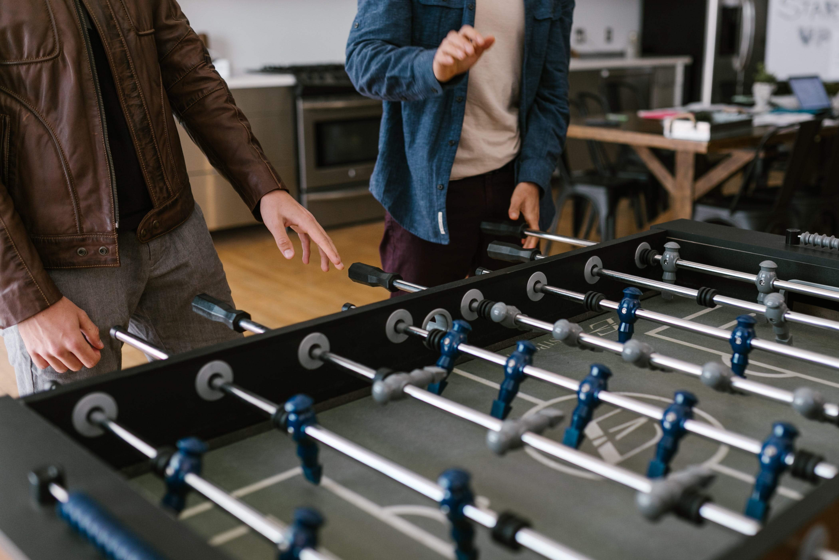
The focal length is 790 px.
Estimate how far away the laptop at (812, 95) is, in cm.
400.0
